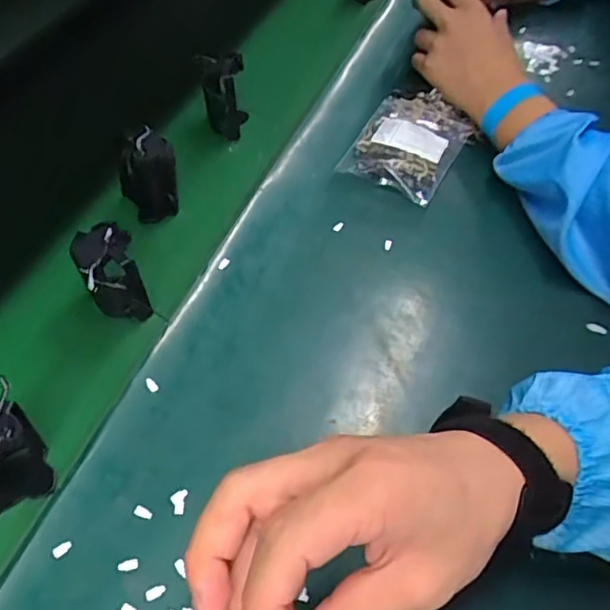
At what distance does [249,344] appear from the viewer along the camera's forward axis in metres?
0.437

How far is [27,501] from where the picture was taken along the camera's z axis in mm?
372

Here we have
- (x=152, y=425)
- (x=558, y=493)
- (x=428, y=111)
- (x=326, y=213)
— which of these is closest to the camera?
(x=558, y=493)

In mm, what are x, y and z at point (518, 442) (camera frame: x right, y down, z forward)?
(105, 67, 289)

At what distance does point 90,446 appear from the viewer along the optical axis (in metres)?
0.384

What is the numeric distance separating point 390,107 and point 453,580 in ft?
1.593

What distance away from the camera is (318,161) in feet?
1.833

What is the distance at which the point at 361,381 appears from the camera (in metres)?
0.430

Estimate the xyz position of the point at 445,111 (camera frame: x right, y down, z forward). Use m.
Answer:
(0.147, -0.202, 0.619)

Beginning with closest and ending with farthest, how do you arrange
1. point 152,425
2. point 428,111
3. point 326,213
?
point 152,425, point 326,213, point 428,111

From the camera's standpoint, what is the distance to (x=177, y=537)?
14.14 inches

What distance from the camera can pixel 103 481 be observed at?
1.219 feet

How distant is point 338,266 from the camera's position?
49.7 cm

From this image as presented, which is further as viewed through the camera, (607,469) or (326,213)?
(326,213)

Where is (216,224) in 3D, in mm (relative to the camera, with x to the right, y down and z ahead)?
(-80, -73, 536)

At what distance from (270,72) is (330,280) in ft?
1.734

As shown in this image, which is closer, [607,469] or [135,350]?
[607,469]

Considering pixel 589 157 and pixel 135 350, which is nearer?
pixel 135 350

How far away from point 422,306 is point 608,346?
14.8cm

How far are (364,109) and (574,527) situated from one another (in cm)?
45.9

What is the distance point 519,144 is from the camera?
0.524 metres

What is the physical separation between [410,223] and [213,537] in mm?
361

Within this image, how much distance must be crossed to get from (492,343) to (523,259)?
0.309 feet
